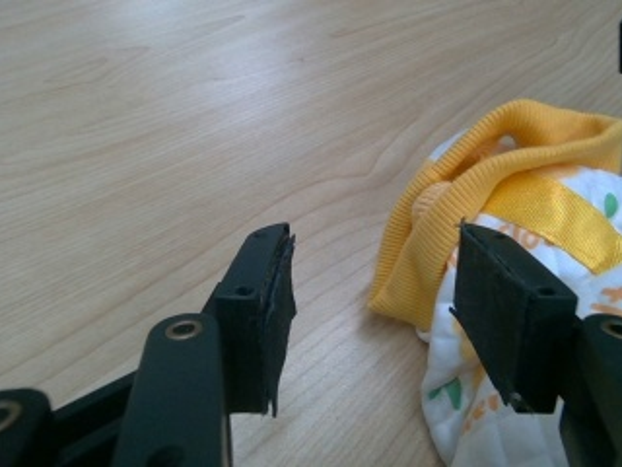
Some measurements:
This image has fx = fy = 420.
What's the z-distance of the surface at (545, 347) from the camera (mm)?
approx. 70 mm

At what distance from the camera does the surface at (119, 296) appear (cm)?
approx. 17.0 cm

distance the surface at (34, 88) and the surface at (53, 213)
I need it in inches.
approx. 3.7 in

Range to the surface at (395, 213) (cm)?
approx. 15.8 cm

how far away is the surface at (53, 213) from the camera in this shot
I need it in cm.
approx. 19.1 cm

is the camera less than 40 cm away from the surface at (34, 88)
yes

